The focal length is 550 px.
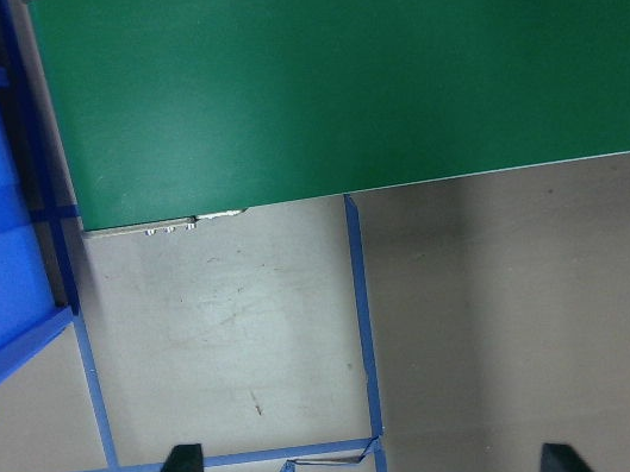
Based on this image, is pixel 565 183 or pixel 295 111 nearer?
pixel 295 111

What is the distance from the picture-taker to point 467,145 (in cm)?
36.6

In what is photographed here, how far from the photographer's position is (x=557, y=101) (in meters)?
0.36

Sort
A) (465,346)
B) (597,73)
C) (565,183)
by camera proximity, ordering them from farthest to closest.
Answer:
1. (465,346)
2. (565,183)
3. (597,73)

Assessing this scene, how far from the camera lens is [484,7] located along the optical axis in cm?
35.0

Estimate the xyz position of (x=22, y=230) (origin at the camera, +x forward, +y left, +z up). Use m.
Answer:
(0.436, 0.227, 0.004)

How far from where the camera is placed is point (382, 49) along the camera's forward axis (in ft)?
1.17

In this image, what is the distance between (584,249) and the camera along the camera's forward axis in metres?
0.45

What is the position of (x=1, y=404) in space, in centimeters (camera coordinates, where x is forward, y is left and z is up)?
(48.7, 27.4, -14.8)

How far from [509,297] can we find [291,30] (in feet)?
0.90

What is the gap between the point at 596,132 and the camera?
36.1 cm

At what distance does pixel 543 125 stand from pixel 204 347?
1.042ft

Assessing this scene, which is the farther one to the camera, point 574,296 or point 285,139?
point 574,296

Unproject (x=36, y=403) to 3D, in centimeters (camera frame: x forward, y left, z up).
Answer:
(48.6, 24.4, -14.7)

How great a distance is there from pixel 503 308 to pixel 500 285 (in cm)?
2.0

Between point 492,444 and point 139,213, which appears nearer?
point 139,213

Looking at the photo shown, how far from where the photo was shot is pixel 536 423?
47.8 centimetres

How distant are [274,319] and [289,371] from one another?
4.9 centimetres

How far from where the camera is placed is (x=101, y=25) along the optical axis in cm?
35.9

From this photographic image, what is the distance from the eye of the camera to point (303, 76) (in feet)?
1.19

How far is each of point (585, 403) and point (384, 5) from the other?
373 millimetres

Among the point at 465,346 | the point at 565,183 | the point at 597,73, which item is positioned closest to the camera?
the point at 597,73

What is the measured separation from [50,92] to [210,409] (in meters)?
0.28
